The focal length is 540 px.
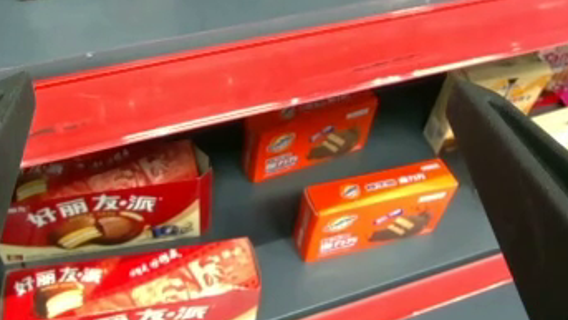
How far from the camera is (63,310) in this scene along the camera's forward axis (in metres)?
0.48

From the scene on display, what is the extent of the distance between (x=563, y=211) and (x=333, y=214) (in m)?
0.53

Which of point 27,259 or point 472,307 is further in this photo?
point 472,307

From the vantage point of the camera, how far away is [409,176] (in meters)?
0.66

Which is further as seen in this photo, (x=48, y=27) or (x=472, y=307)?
(x=472, y=307)

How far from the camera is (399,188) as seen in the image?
2.126 feet

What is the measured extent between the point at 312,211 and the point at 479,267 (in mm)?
235

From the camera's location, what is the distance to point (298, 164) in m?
0.76

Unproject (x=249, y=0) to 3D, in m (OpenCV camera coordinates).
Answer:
(-0.020, -0.090, 0.301)

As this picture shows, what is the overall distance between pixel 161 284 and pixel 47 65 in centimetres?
30.7

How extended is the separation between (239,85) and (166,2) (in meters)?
0.06

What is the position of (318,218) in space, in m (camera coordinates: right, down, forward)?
(0.035, 0.063, 0.616)

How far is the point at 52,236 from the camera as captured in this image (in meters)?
0.60

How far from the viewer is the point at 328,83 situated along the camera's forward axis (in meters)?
0.32

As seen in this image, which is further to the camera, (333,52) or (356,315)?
(356,315)

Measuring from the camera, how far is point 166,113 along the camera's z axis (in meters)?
0.28

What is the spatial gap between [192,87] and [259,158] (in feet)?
1.40

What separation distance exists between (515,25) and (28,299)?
1.494 ft

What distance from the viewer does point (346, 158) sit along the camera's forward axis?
2.579ft

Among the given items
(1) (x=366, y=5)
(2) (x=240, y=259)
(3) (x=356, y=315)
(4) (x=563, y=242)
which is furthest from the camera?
(3) (x=356, y=315)

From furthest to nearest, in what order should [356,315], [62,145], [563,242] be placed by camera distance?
[356,315]
[62,145]
[563,242]

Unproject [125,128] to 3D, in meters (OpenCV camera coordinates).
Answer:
(-0.083, -0.016, 0.274)

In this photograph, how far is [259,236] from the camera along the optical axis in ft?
2.24
